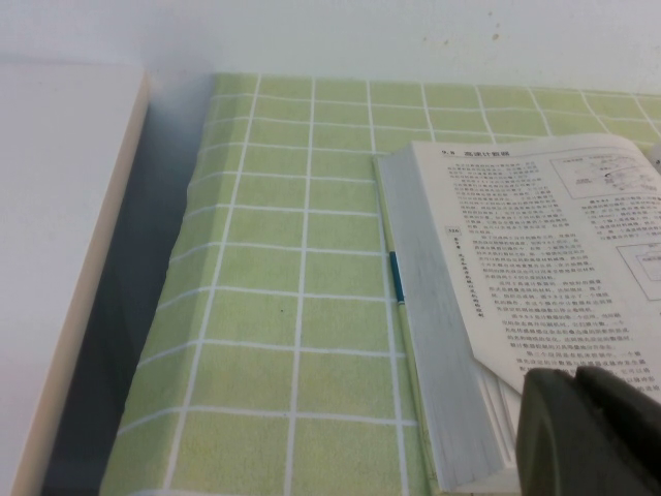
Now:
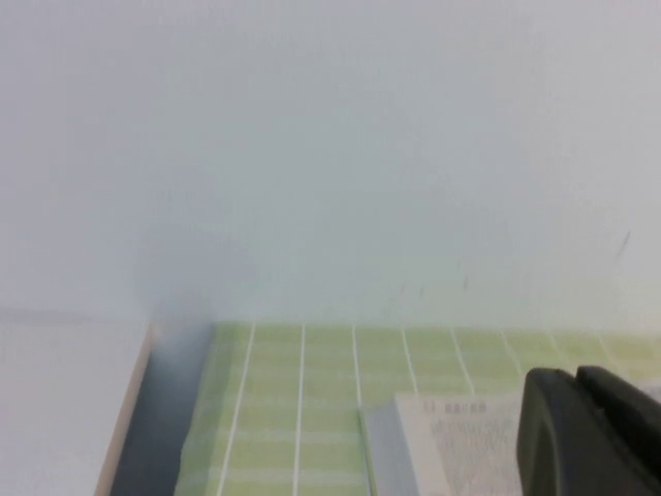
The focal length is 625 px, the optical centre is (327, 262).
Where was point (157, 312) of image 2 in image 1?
[153, 59]
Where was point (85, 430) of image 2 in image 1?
[85, 172]
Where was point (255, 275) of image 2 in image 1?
[259, 15]
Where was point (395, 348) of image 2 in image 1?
[412, 101]
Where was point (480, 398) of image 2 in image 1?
[503, 144]
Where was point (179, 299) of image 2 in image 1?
[175, 43]
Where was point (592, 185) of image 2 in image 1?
out of view
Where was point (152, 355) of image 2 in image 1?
[151, 110]
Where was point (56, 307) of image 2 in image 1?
[43, 51]
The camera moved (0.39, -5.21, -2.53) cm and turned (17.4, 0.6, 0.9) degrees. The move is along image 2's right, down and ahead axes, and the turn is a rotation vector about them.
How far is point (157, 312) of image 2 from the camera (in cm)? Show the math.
Match in image 1: (153, 59)
Lens distortion: small
Without the rotation = (153, 59) rotated by (-17.4, -0.6, -0.9) degrees = (153, 258)
Parallax in y = 258 - 312 = -54 px
Pixels from centre = 258 - 262 = -4 px
Depth = (focal length * move down - pixels from centre * move ahead) / parallax = (625 * (-5.21) - (-4) * (-2.53)) / (-54) = (-3256.25 - 10.12) / (-54) = -3266.37 / (-54) = 60.5 cm
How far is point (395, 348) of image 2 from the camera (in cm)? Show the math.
Match in image 1: (412, 101)
Lens distortion: small
Without the rotation = (412, 101) rotated by (-17.4, -0.6, -0.9) degrees = (402, 293)
Parallax in y = 293 - 348 = -55 px
Pixels from centre = 293 - 262 = 31 px
Depth = (focal length * move down - pixels from centre * move ahead) / parallax = (625 * (-5.21) - 31 * (-2.53)) / (-55) = (-3256.25 - (-78.43)) / (-55) = -3177.82 / (-55) = 57.8 cm
